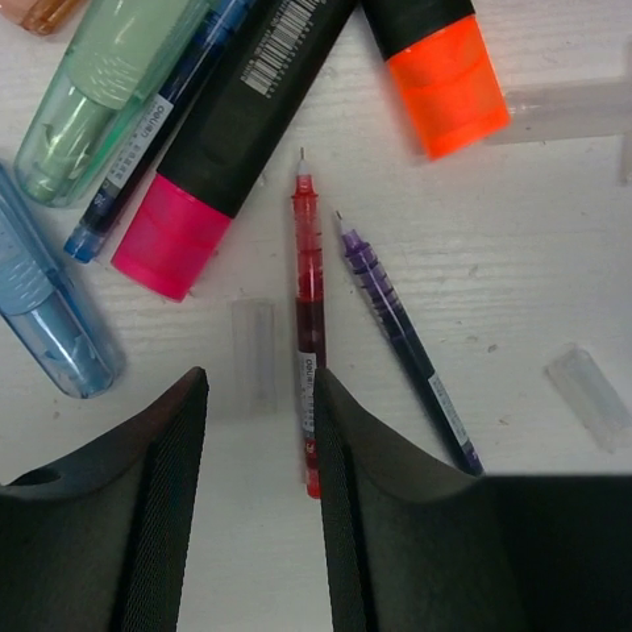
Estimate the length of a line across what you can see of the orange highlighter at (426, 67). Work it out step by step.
Real span ≈ 2.6 cm
Edge pixels: (394, 82), (483, 42)
Span in pixels = sqrt((483 - 394)^2 + (82 - 42)^2) = 98 px
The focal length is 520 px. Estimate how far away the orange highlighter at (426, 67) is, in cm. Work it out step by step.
Distance from the camera = focal length * real span / span in pixels = 520 * 2.6 / 98 = 13.8 cm
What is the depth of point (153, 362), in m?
0.182
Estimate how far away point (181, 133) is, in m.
0.148
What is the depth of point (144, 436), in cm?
9.7
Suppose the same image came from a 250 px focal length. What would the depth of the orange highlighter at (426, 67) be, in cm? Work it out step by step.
Distance from the camera = focal length * real span / span in pixels = 250 * 2.6 / 98 = 6.6 cm
